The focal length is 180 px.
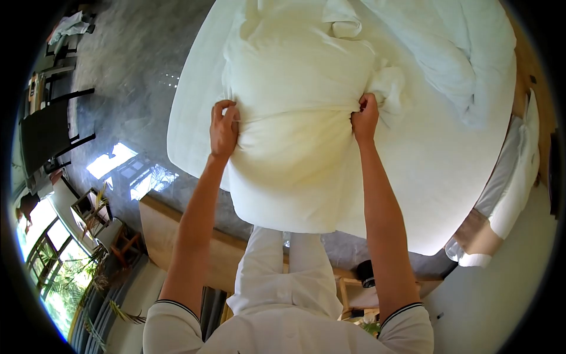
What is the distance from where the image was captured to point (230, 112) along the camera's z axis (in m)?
0.43

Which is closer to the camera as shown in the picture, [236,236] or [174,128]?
[174,128]

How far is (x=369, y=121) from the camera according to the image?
1.424ft

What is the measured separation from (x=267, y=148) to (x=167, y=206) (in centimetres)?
150.0

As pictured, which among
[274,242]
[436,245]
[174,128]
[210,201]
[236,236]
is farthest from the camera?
[236,236]

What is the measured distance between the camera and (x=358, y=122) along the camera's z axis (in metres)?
0.45

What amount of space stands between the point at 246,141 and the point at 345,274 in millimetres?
2074

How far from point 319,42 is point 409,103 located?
0.36 meters

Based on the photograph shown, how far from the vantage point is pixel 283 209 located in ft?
1.80

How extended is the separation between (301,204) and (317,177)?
0.10 meters

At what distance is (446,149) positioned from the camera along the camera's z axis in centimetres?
55.6

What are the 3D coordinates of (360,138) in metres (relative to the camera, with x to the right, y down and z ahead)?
(0.194, -0.095, 0.447)

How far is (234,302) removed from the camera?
473mm

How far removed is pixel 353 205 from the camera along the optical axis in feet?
2.18

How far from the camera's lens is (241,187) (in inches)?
21.46

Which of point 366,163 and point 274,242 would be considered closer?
point 366,163

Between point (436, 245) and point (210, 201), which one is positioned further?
point (436, 245)

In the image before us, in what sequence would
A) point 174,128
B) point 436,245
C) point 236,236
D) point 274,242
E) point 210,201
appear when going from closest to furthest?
1. point 210,201
2. point 174,128
3. point 274,242
4. point 436,245
5. point 236,236

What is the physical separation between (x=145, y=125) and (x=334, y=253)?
7.016ft

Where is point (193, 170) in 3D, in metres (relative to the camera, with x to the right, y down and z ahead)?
(-0.368, -0.015, 0.641)

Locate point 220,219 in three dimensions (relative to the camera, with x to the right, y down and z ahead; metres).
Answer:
(-0.594, 0.410, 1.504)

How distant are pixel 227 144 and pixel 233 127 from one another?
0.05 m

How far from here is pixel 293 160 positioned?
0.43m
